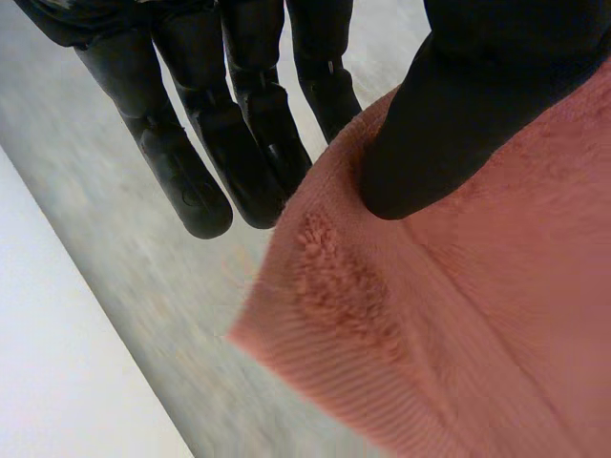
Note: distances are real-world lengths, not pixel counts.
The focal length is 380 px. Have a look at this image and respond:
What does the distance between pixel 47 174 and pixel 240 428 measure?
1.690 feet

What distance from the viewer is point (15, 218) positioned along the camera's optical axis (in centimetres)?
60.0

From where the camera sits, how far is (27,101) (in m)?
0.64

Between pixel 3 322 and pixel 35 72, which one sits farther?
pixel 35 72

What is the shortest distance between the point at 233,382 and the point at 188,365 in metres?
0.07

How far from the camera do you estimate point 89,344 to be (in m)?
0.55

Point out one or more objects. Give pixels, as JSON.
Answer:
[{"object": "towel", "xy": [458, 316]}]

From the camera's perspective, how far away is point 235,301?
22.57 inches

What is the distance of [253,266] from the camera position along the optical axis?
57.9 centimetres

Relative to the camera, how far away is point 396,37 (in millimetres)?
624

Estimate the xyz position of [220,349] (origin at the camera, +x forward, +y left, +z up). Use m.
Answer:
(0.564, 0.130, -0.177)

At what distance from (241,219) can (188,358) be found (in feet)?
0.74

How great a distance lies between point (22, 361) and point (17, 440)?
9.7 centimetres

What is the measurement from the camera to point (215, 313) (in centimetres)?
57.2

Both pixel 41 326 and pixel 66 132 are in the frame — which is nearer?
pixel 41 326

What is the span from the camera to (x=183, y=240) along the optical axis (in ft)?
1.94

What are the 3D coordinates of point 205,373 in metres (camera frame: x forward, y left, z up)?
(0.560, 0.151, -0.212)
